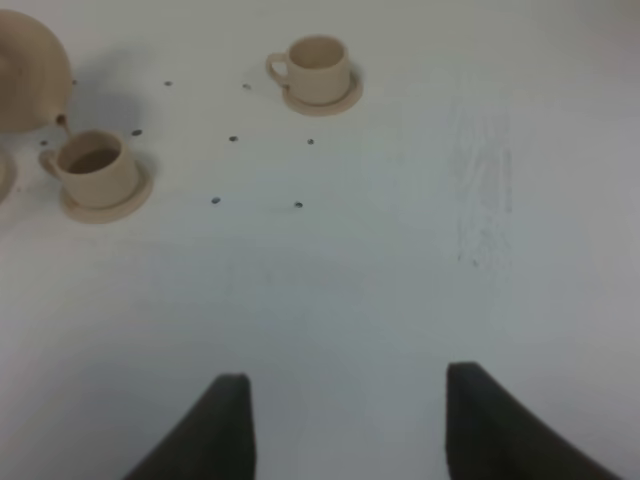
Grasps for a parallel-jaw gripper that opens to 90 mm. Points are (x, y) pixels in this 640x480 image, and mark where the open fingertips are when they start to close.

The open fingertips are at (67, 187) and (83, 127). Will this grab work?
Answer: No

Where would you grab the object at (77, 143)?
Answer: [[53, 198], [142, 156]]

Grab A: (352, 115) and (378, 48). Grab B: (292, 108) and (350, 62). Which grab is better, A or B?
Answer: B

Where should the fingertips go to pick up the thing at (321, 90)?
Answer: [[261, 94], [349, 53]]

